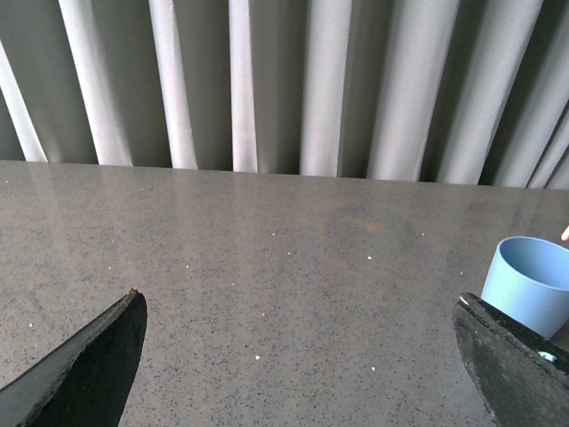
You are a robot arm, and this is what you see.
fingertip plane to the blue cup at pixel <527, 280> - 0.181 meters
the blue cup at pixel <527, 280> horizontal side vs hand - right
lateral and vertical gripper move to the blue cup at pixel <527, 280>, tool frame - right 0.221 meters and down 0.137 meters
